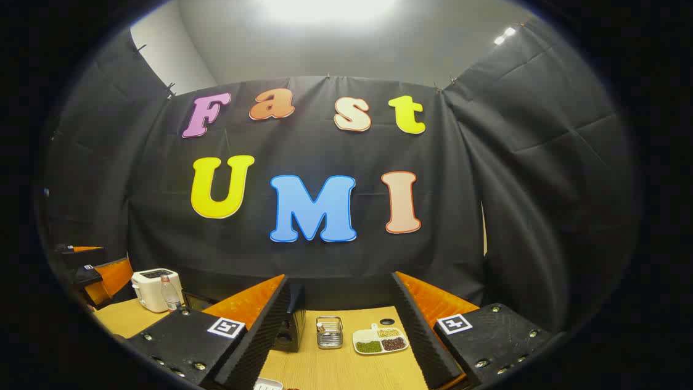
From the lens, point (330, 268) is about 71.6 centimetres away.
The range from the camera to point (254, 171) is 77.2 centimetres.
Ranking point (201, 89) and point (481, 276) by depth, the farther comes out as point (201, 89).
